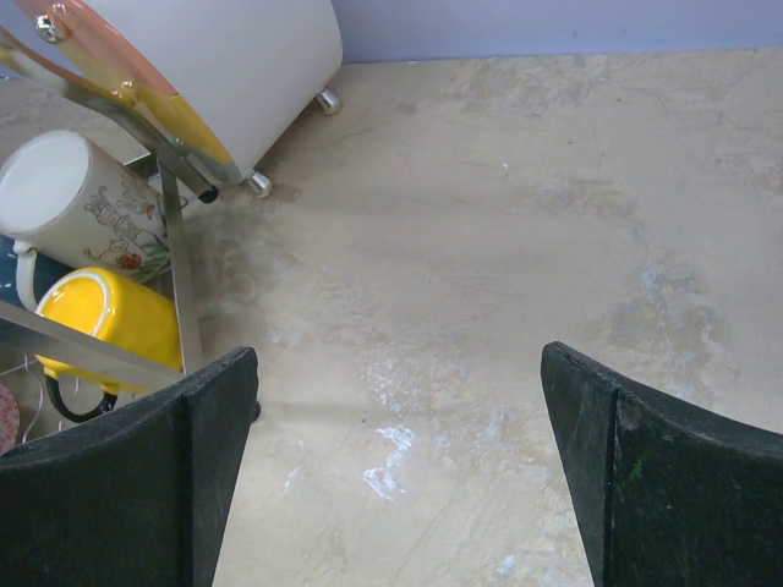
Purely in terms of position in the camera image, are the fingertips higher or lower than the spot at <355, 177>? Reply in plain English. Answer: The fingertips are lower in the camera image.
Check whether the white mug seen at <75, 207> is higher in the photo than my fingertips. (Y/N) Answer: Y.
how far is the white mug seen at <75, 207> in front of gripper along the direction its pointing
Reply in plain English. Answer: Along the gripper's pointing direction, the white mug seen at <75, 207> lies ahead of the fingertips by 21 centimetres.
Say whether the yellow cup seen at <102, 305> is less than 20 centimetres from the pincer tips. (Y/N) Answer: N
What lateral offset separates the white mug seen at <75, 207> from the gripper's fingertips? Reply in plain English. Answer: For the fingers to line up with the white mug seen at <75, 207>, the hand should shift 25 centimetres left.
